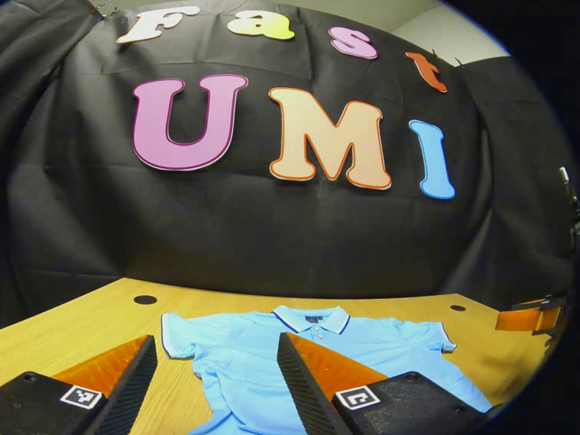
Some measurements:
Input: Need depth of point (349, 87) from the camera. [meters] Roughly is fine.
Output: 0.64
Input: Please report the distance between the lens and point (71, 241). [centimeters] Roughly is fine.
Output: 46
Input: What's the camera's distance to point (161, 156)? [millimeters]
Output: 529
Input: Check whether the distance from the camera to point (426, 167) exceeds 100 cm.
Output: no
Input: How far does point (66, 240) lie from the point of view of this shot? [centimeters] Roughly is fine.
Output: 45
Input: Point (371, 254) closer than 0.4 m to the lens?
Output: no
